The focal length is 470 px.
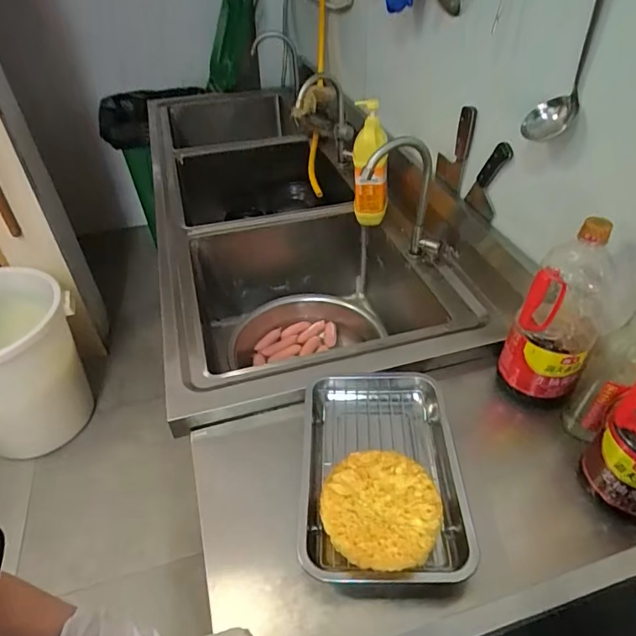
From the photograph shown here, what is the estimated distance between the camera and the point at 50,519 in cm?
138.6

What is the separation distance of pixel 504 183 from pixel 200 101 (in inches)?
71.08

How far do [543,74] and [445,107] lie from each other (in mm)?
304

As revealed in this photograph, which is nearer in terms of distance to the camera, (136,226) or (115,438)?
(115,438)

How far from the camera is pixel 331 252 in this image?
1.290m

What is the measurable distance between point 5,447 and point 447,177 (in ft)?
5.093

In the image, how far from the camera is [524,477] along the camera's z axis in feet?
2.511

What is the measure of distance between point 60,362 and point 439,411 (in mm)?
1277

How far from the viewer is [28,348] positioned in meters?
1.351

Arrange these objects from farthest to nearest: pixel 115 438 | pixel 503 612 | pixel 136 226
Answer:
pixel 136 226 → pixel 115 438 → pixel 503 612

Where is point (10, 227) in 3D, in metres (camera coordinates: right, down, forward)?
(-0.968, -0.284, 1.481)

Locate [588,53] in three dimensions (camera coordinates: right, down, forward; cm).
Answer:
(36.1, -35.3, 62.8)

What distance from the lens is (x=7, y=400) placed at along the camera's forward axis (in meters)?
1.373

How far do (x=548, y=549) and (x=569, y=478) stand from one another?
0.345 feet

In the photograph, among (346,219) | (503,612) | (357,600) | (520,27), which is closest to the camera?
(503,612)

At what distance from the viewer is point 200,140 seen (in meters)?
2.145

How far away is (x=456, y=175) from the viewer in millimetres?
1051

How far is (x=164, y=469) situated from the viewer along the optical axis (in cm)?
149.0

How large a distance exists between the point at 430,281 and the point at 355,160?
350 millimetres

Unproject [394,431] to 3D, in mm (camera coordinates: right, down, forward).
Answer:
(120, 178, 737)

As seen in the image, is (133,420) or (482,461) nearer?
(482,461)

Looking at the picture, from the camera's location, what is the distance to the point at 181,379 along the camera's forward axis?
2.475 ft

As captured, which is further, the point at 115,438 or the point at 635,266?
the point at 115,438
